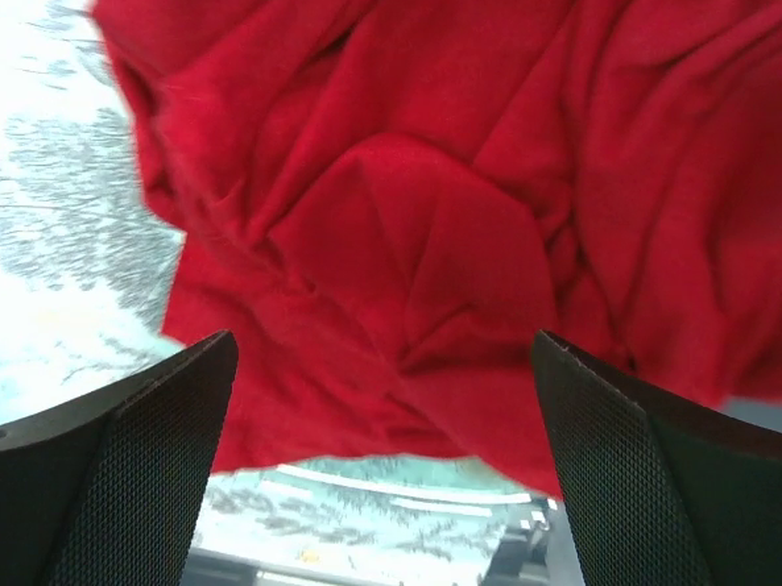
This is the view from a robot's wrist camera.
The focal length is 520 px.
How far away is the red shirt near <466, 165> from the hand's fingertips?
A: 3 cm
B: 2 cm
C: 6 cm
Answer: C
